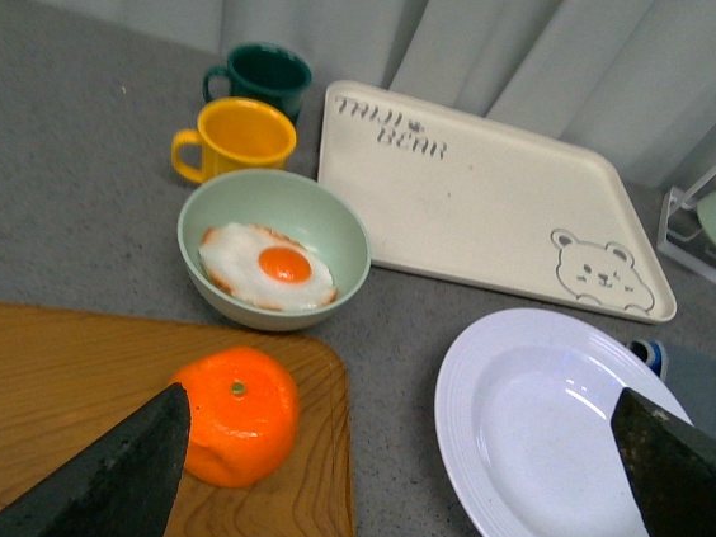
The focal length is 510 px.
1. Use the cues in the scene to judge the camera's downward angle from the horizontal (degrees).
about 45°
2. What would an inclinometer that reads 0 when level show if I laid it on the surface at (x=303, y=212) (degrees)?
about 60°
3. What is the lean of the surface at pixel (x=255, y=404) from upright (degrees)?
about 80°
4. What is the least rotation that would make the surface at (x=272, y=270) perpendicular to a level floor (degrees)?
about 88°
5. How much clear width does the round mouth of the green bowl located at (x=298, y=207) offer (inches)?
about 5 inches
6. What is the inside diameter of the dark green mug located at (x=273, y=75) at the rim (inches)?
about 3 inches
